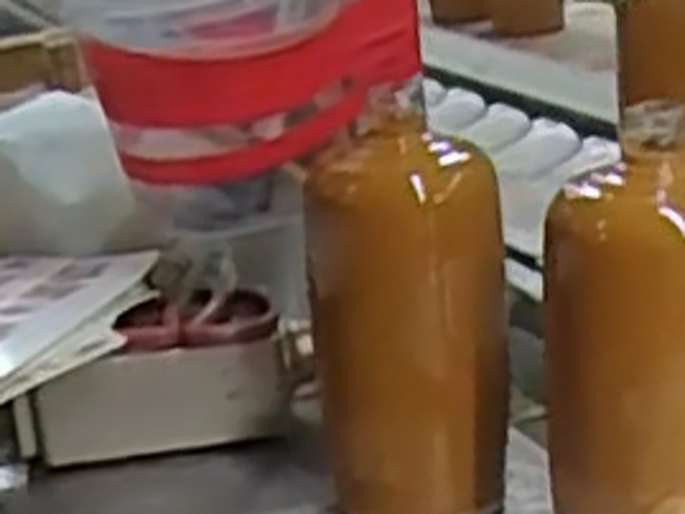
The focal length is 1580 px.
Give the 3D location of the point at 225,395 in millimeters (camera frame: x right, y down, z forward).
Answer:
(-60, 70, 799)

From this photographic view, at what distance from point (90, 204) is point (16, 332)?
0.15 meters

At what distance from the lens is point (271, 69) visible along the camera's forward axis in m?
0.77

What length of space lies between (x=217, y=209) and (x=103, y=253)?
11.0 cm

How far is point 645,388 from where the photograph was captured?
62.2cm

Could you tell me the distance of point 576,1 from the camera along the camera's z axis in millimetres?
1864

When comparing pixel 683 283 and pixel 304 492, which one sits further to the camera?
pixel 304 492

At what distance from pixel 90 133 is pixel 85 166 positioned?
21 mm

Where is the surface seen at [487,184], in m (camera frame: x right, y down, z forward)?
(0.064, -0.032, 0.703)

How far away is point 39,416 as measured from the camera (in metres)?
0.77

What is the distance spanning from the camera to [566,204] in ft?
1.98

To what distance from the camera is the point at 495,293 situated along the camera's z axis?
0.72 meters

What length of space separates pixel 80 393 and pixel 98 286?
0.07m

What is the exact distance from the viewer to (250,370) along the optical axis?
2.633 feet

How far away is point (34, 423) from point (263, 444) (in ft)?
0.38

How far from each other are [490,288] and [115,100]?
22.1 centimetres

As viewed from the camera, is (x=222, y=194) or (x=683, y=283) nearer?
(x=683, y=283)

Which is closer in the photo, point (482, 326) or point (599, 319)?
point (599, 319)

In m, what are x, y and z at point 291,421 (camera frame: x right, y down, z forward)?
(-0.026, 0.085, 0.815)

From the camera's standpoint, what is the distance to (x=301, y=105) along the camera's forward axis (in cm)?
78.4

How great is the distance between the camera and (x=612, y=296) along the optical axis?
0.61 metres
